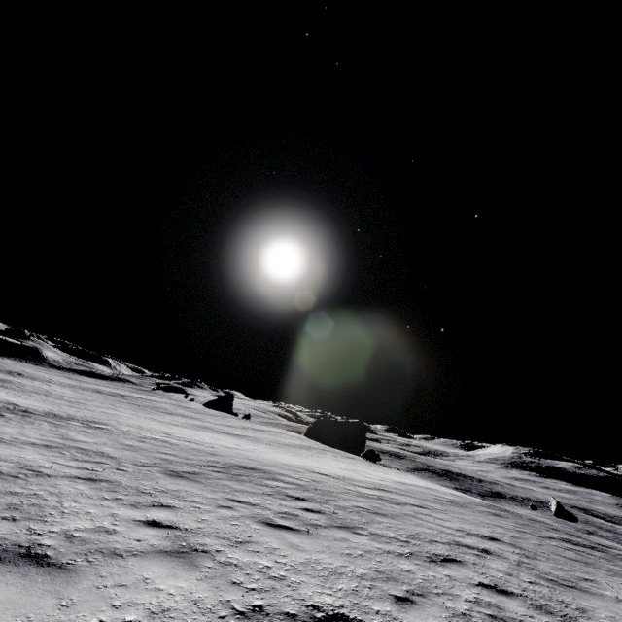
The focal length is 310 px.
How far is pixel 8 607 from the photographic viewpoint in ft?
8.89

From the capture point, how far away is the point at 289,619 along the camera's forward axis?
131 inches

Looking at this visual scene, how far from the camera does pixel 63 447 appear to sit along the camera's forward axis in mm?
9859

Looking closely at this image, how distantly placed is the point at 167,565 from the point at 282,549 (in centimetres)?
194

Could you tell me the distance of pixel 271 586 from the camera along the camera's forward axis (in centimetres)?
391

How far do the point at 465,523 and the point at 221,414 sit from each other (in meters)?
60.4

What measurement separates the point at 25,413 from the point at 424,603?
69.1ft

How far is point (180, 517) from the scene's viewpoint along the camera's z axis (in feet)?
18.6

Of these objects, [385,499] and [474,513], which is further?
[474,513]

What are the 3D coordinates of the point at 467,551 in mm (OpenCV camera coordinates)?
(3604, 5523, 7141)

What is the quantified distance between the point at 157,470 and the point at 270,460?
27.2 feet

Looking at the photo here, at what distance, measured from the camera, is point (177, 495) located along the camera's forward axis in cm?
706

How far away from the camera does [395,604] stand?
408 cm

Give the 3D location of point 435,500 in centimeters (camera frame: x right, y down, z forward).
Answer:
(614, 929, 1528)

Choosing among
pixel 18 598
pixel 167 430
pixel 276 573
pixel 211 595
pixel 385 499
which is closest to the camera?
pixel 18 598

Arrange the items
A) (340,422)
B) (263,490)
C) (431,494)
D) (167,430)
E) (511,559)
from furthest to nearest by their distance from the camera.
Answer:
(340,422) → (167,430) → (431,494) → (263,490) → (511,559)

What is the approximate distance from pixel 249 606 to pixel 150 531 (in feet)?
7.65

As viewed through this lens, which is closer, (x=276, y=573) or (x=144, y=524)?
(x=276, y=573)

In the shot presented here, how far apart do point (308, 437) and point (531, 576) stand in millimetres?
56988

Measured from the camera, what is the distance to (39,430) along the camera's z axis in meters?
12.4

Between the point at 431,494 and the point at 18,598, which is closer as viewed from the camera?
the point at 18,598

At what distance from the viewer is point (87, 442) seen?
1170 cm

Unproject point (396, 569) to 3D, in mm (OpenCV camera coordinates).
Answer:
(1439, 4366, 5262)
